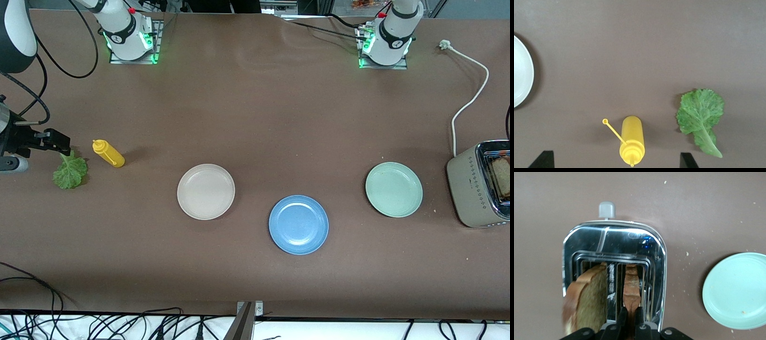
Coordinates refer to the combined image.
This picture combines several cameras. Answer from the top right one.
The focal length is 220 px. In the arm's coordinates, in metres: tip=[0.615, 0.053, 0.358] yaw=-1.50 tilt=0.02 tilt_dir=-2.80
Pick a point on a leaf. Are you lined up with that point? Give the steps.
Leaf: at (701, 116)
Going straight down, the gripper lands at: (626, 84)
Gap right in the image ≈ 0.179 m
Gap up in the image ≈ -0.077 m
Image right, in the arm's axes = (cos(yaw), sin(yaw)) = (cos(-1.50), sin(-1.50)) = (0.071, -0.997)
Image up, in the arm's axes = (-sin(yaw), cos(yaw)) = (0.997, 0.071)
Move = gap right × image right + gap up × image up = 0.179 × (0.071, -0.997) + (-0.077) × (0.997, 0.071) = (-0.064, -0.184) m
New position = tip + move = (0.615, 0.053) + (-0.064, -0.184) = (0.551, -0.131) m
Distance to move = √((-0.064)² + (-0.184)²) = 0.195 m
Lined up (within 0.02 m)? 0.195 ≥ 0.02, so no
